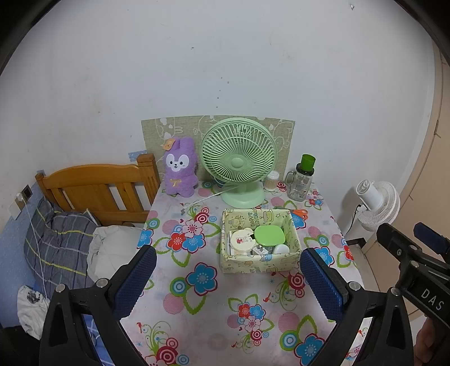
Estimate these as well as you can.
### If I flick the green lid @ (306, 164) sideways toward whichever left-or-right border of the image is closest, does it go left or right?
right

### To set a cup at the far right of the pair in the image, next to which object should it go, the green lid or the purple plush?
the green lid

